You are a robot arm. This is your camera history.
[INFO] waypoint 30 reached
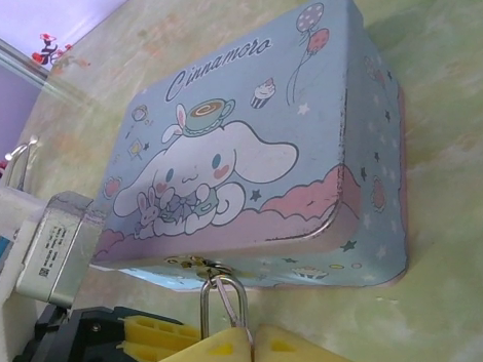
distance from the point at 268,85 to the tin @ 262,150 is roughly 1.5 in
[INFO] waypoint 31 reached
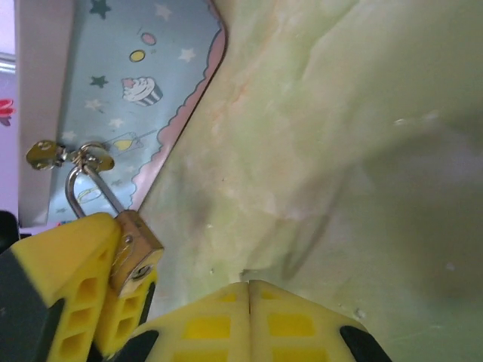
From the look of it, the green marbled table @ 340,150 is 3.4 in from the camera.
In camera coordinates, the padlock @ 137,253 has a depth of 4.9 in.
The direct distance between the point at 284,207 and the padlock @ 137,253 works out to 2.6 in.
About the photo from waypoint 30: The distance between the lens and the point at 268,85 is 7.6 in.
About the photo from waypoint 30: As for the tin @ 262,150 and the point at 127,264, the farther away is the point at 127,264.
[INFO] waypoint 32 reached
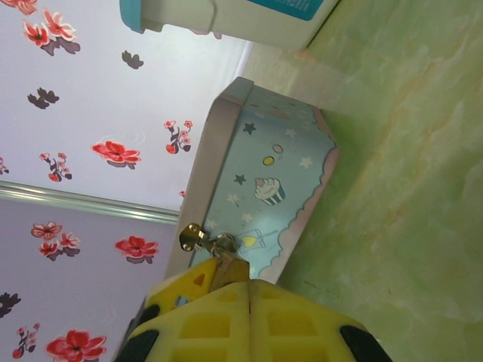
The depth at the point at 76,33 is 21.7 in.
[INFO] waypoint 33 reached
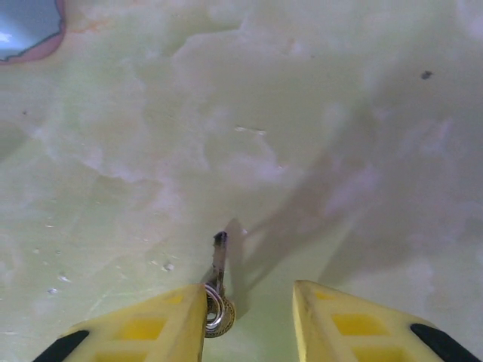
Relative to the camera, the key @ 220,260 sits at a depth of 4.0 in.
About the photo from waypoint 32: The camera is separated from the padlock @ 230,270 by 4.9 in.
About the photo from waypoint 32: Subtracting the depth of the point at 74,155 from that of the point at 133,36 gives -7.9 in.
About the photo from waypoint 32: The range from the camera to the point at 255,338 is 2.4 in.
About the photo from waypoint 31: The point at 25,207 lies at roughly 6.7 in from the camera.
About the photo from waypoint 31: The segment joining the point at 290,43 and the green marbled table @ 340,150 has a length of 1.7 in.
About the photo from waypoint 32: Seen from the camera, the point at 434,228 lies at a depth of 5.2 in.
